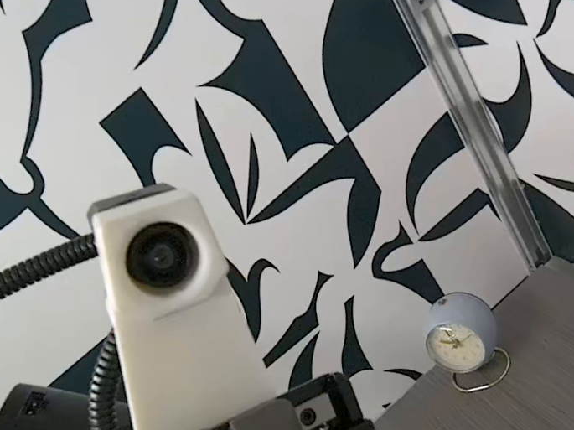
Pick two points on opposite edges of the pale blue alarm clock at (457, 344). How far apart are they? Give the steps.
Actual size ≈ 8.5 cm
Edges: (429, 355), (497, 330)
Apparent size = √((497 - 429)² + (355 - 330)²) = 72 px
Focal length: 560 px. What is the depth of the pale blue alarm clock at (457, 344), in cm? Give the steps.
Depth = focal length × actual size / apparent size = 560 × 8.5 / 72 = 66.1 cm
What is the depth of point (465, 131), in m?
0.745
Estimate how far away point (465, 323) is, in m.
0.646
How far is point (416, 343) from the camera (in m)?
0.820
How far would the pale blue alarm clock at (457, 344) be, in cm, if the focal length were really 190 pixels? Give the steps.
Depth = focal length × actual size / apparent size = 190 × 8.5 / 72 = 22.4 cm
